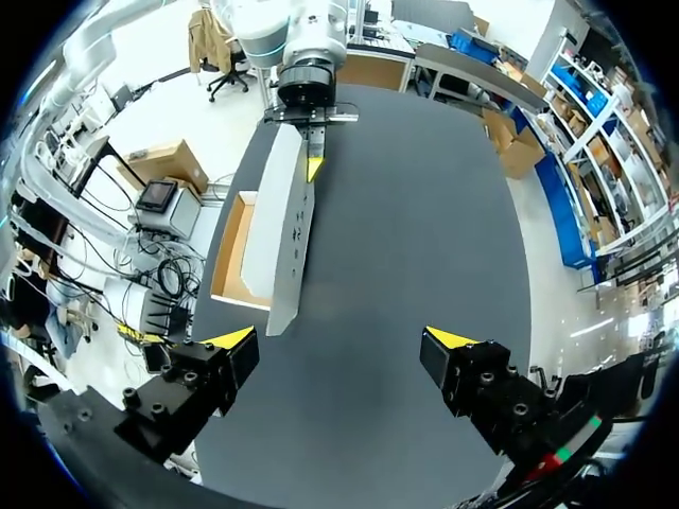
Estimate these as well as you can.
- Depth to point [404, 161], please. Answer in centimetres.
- 47.1 cm
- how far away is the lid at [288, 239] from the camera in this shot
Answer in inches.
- 9.2 in
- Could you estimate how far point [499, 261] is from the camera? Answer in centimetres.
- 40.3 cm
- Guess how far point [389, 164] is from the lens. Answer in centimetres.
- 46.4 cm
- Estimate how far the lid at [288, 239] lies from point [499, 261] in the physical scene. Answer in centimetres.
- 43.7 cm
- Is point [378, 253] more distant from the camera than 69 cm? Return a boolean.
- False
